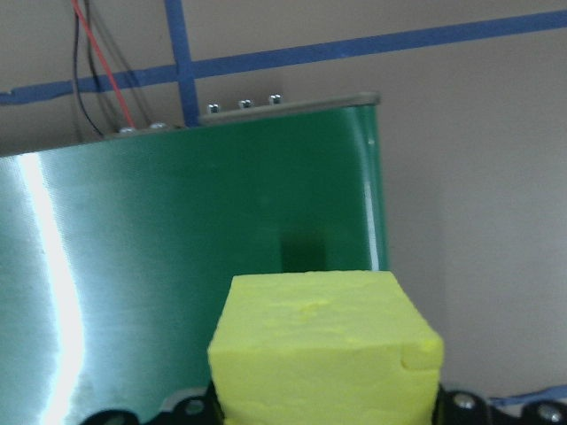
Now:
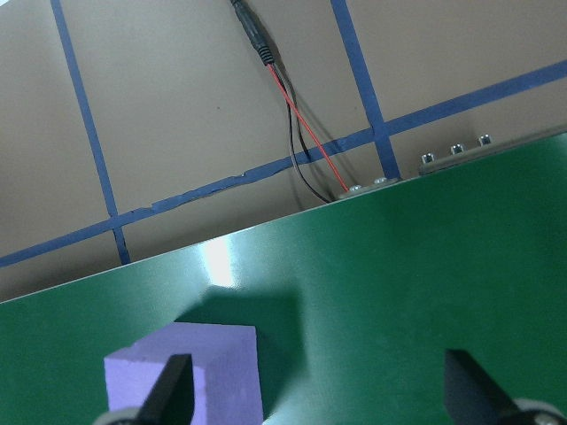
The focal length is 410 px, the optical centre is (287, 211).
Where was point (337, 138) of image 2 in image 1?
[135, 69]
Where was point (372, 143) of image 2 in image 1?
[175, 83]
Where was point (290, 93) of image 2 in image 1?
[82, 3]
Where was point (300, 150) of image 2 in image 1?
[88, 76]
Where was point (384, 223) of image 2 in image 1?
[153, 175]
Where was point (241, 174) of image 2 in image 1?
[8, 92]
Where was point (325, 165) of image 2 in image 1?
[114, 98]
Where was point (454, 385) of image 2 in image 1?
on the gripper
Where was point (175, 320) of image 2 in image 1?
out of view
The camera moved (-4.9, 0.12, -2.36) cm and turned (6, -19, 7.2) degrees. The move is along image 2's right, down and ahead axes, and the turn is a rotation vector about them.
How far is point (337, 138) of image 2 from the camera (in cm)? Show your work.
Match in image 1: (135, 69)
Lens distortion: small
Corrected for the turn = (135, 69) rotated by (-6, 19, -7.2) degrees = (267, 133)
Parallax in x = 267 - 337 = -70 px
Pixels from centre = 267 - 287 = -20 px
Depth = (focal length * move right - pixels from centre * move ahead) / parallax = (410 * (-4.9) - (-20) * (-2.36)) / (-70) = (-2009 - 47.2) / (-70) = -2056.2 / (-70) = 29.4 cm
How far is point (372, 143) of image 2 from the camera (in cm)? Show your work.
Match in image 1: (175, 83)
Lens distortion: small
Corrected for the turn = (175, 83) rotated by (-6, 19, -7.2) degrees = (303, 139)
Parallax in x = 303 - 372 = -69 px
Pixels from centre = 303 - 287 = 16 px
Depth = (focal length * move right - pixels from centre * move ahead) / parallax = (410 * (-4.9) - 16 * (-2.36)) / (-69) = (-2009 - (-37.76)) / (-69) = -1971.24 / (-69) = 28.6 cm
